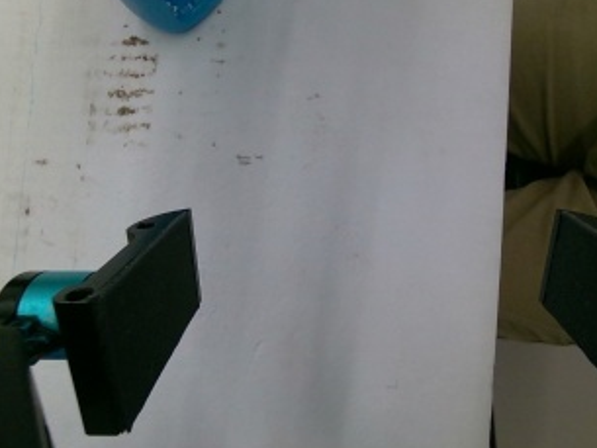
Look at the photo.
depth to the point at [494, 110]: 10.1 inches.
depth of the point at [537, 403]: 31.5 inches.
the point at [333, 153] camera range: 10.4 inches.
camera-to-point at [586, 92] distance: 15.0 inches.
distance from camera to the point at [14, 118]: 11.1 inches.
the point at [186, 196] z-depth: 10.6 inches.
